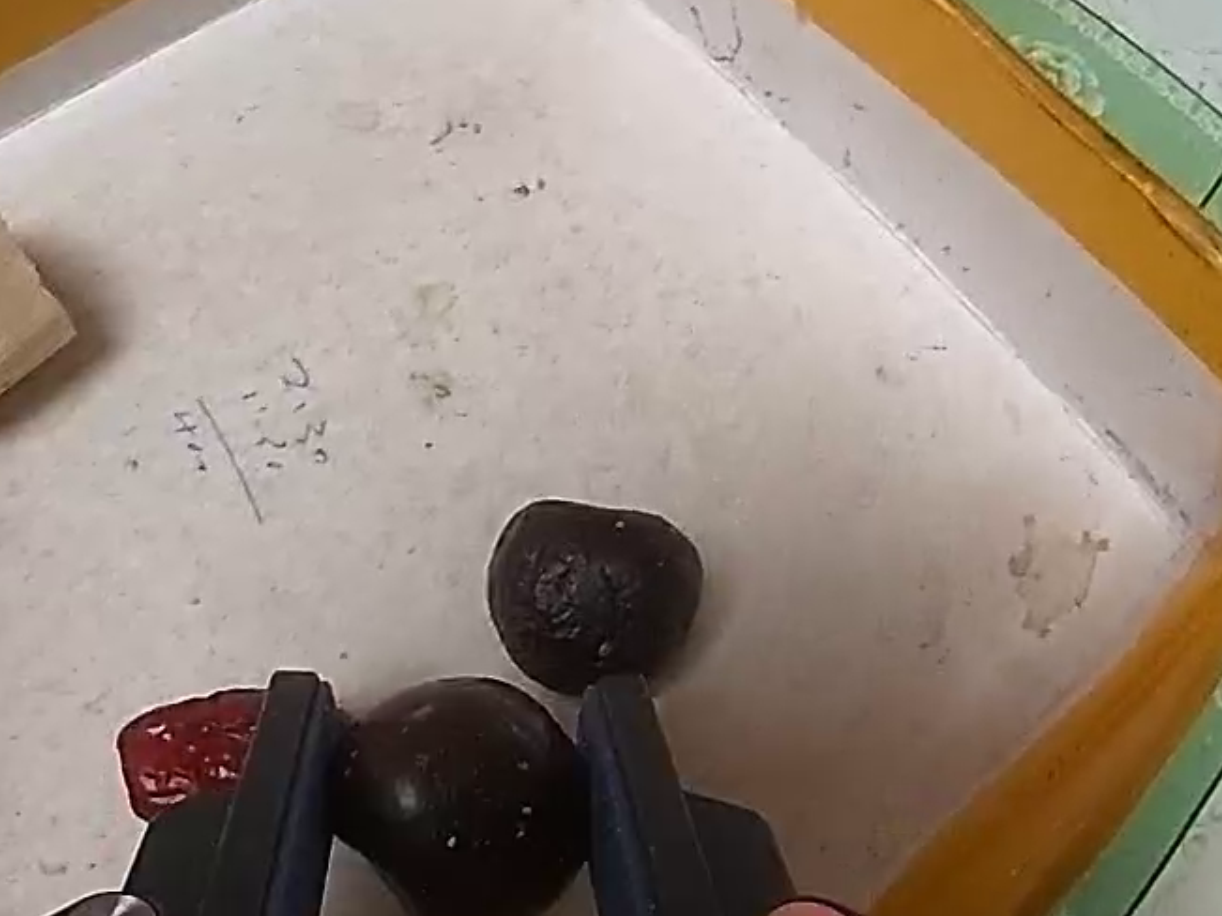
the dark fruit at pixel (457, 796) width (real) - 2 cm.
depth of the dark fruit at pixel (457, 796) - 11 cm.
